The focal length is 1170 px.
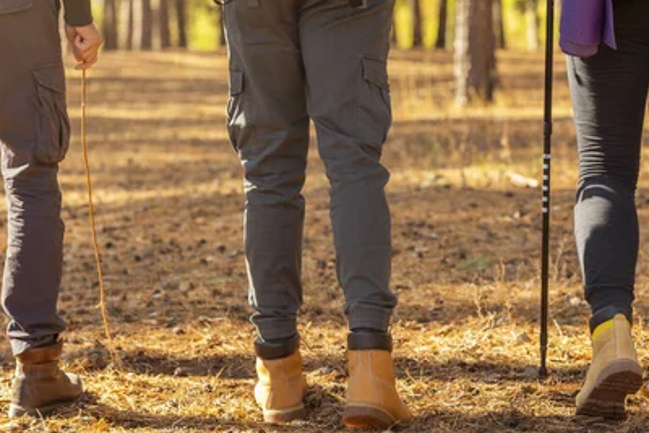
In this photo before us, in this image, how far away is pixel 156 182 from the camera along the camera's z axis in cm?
1188

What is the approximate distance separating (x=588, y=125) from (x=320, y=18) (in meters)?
0.99

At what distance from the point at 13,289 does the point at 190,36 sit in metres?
59.3

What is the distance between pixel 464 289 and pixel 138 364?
6.52 feet

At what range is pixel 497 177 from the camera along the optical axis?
1020 cm

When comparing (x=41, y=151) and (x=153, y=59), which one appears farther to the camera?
(x=153, y=59)

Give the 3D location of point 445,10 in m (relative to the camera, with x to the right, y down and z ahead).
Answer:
(3.38, -5.76, 32.52)

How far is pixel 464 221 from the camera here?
8382 mm

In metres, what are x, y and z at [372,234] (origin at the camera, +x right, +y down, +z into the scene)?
(0.16, 0.06, 3.87)

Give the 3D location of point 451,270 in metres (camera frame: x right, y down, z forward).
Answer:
(0.74, 0.31, 6.79)

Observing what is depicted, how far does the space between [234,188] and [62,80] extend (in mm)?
6777

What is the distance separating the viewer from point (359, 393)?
3.79 meters

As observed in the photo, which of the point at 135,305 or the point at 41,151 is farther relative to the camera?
the point at 135,305

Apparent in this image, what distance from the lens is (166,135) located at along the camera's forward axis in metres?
15.8

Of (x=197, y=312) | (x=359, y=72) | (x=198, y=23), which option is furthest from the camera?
(x=198, y=23)

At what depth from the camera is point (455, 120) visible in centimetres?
1396

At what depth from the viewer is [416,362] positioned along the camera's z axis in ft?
15.7

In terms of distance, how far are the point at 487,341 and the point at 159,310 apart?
1.84m

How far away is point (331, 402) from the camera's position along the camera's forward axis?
4.24 meters

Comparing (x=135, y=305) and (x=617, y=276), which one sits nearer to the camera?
(x=617, y=276)

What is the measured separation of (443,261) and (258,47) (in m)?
3.37

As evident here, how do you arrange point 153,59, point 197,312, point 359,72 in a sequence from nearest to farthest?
point 359,72
point 197,312
point 153,59

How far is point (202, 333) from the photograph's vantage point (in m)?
5.48
